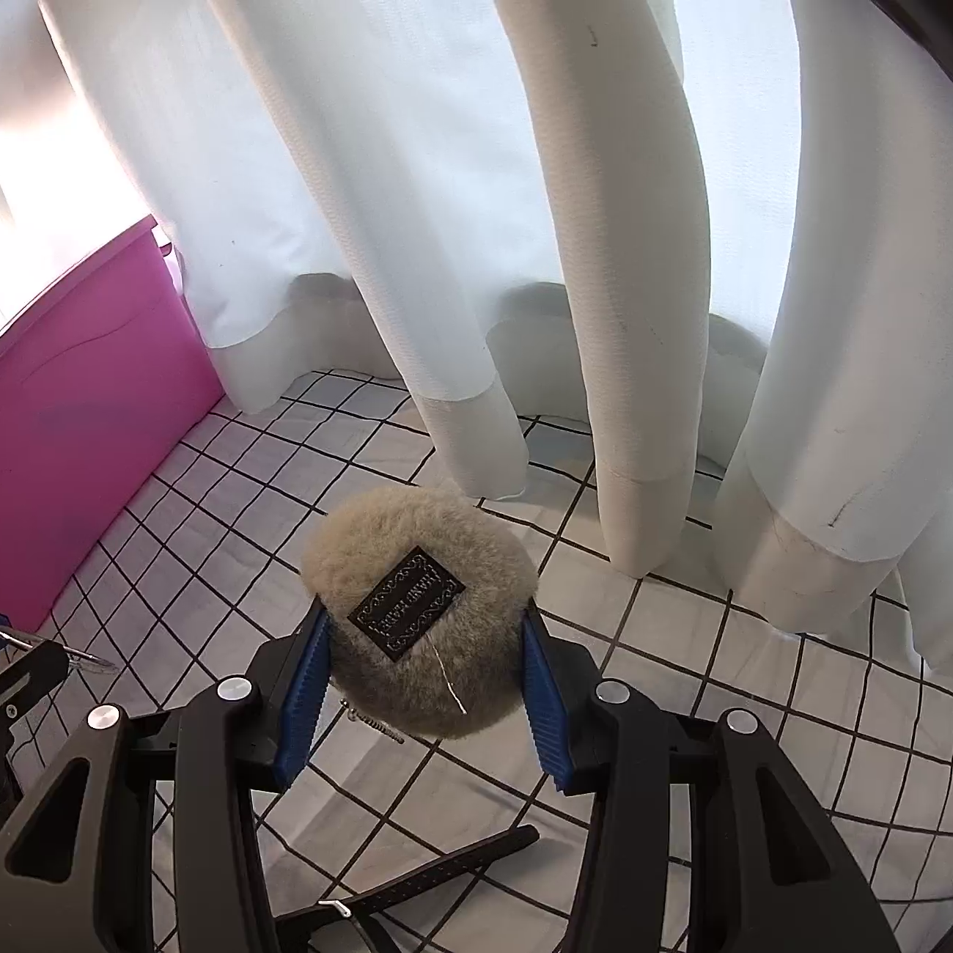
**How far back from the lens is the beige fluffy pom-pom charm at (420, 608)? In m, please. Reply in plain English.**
In this image, the depth of the beige fluffy pom-pom charm at (420, 608) is roughly 0.101 meters.

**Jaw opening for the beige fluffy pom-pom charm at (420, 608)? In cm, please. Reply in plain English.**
The width across the beige fluffy pom-pom charm at (420, 608) works out to 4.9 centimeters.

